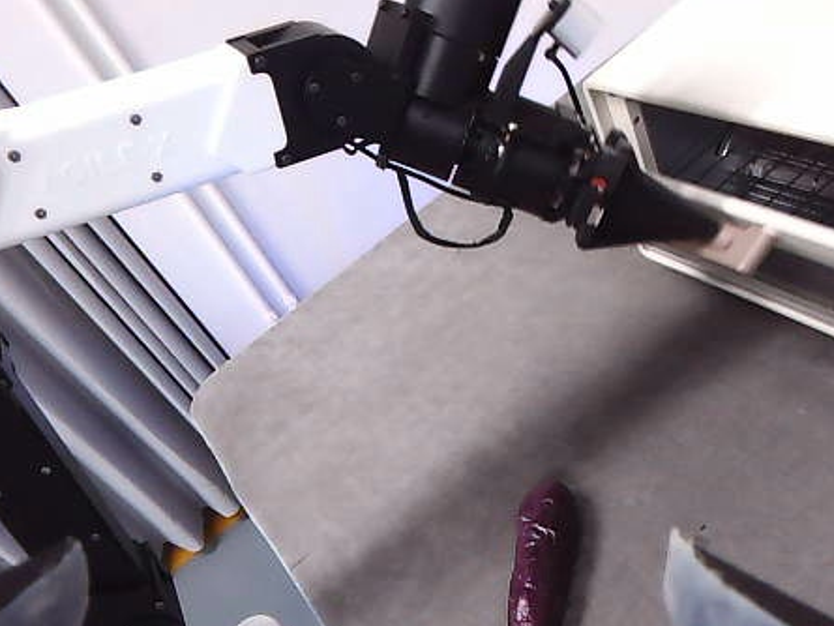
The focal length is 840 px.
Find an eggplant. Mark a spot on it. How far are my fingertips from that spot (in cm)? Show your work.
Where the fingertips would meet: pixel (387, 561), depth ≈ 13.4 cm
Eggplant: pixel (540, 580), depth ≈ 56.9 cm
Forward = object depth - fingertip depth = 56.9 - 13.4 = 43.5 cm
Right of the fingertips ≈ 10.3 cm
Down from the fingertips ≈ 9.7 cm
Straight-line distance = √(forward² + right² + down²) = √(43.5² + 10.3² + 9.7²) = 45.7 cm
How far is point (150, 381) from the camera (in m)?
1.632
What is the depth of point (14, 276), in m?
1.438
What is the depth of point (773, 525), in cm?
55.2
